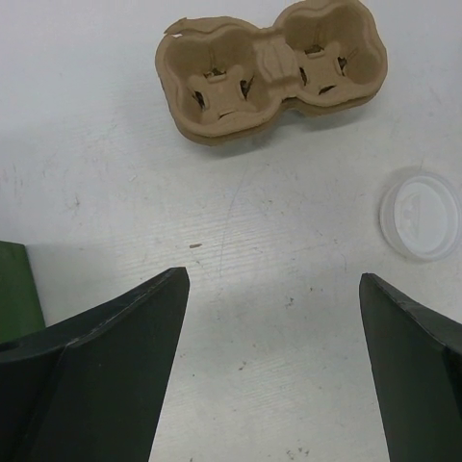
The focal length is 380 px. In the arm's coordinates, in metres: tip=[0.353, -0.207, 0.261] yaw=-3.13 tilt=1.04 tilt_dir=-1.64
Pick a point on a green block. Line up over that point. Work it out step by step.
Green block: at (3, 290)
Where the gripper would land: (247, 285)
Offset right in the image ~ -0.200 m
Offset up in the image ~ -0.008 m
Image right, in the arm's axes = (cos(yaw), sin(yaw)) = (cos(-3.13), sin(-3.13)) = (-1.000, -0.012)
Image up, in the arm's axes = (-sin(yaw), cos(yaw)) = (0.012, -1.000)
Move = offset right * image right + offset up * image up = -0.200 * (-1.000, -0.012) + (-0.008) * (0.012, -1.000) = (0.200, 0.010) m
Target = tip + move = (0.353, -0.207) + (0.200, 0.010) = (0.553, -0.197) m
Distance to move = sqrt(0.200**2 + 0.010**2) = 0.200 m
Already lined up (within 0.02 m)? 0.200 >= 0.02, so no
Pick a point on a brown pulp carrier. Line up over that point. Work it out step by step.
Brown pulp carrier: at (272, 67)
Where the gripper would land: (247, 285)
Offset right in the image ~ 0.014 m
Offset up in the image ~ 0.198 m
Image right, in the arm's axes = (cos(yaw), sin(yaw)) = (cos(-3.13), sin(-3.13)) = (-1.000, -0.012)
Image up, in the arm's axes = (-sin(yaw), cos(yaw)) = (0.012, -1.000)
Move = offset right * image right + offset up * image up = 0.014 * (-1.000, -0.012) + 0.198 * (0.012, -1.000) = (-0.012, -0.198) m
Target = tip + move = (0.353, -0.207) + (-0.012, -0.198) = (0.341, -0.405) m
Distance to move = sqrt((-0.012)**2 + (-0.198)**2) = 0.198 m
Already lined up (within 0.02 m)? 0.198 >= 0.02, so no
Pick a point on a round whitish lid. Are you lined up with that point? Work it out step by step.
Round whitish lid: at (421, 215)
Where the gripper would land: (247, 285)
Offset right in the image ~ 0.182 m
Offset up in the image ~ 0.077 m
Image right, in the arm's axes = (cos(yaw), sin(yaw)) = (cos(-3.13), sin(-3.13)) = (-1.000, -0.012)
Image up, in the arm's axes = (-sin(yaw), cos(yaw)) = (0.012, -1.000)
Move = offset right * image right + offset up * image up = 0.182 * (-1.000, -0.012) + 0.077 * (0.012, -1.000) = (-0.181, -0.079) m
Target = tip + move = (0.353, -0.207) + (-0.181, -0.079) = (0.172, -0.286) m
Distance to move = sqrt((-0.181)**2 + (-0.079)**2) = 0.197 m
Lined up (within 0.02 m)? 0.197 >= 0.02, so no
